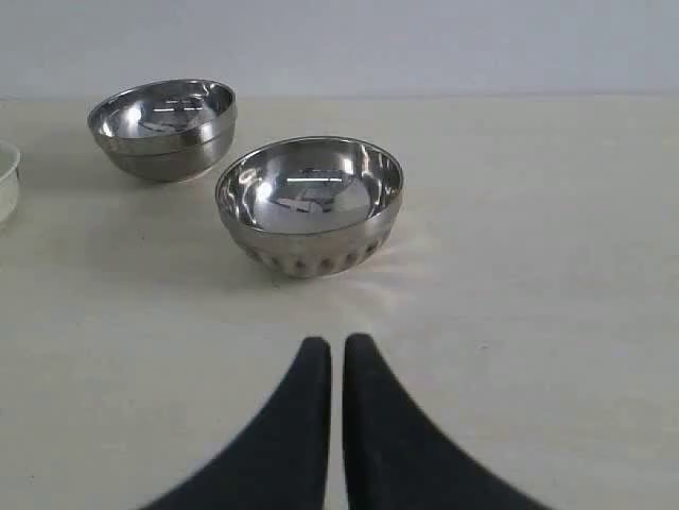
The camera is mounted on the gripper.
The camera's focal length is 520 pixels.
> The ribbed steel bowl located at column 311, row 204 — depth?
about 43.3 centimeters
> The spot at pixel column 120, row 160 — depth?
about 48.5 centimeters
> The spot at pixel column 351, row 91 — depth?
about 66.7 centimeters
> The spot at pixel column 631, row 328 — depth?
about 33.5 centimeters
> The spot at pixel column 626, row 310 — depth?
about 34.8 centimeters
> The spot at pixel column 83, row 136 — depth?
about 60.5 centimeters
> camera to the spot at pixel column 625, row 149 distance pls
about 52.1 centimeters
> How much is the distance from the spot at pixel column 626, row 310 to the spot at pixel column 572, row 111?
about 32.2 centimeters
